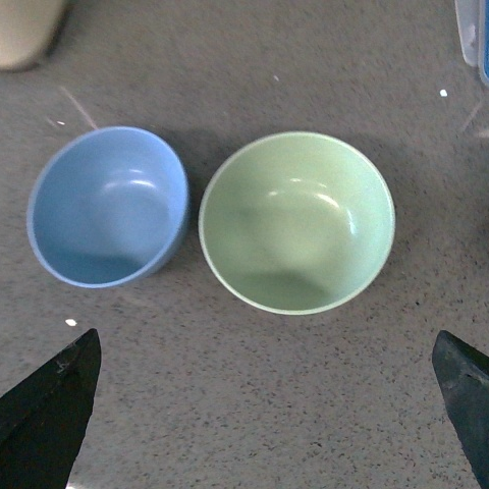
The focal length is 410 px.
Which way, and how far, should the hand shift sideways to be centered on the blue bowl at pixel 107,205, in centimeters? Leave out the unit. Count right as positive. -11.3
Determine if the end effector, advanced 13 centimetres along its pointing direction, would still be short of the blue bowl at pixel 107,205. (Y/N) Y
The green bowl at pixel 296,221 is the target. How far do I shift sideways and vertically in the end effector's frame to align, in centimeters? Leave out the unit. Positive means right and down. 5.0, 7.5
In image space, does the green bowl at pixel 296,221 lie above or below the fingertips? above
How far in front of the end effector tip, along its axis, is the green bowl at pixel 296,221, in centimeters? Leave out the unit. 22.0
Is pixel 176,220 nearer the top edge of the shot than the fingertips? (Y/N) Y
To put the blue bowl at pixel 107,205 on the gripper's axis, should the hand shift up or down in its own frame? down
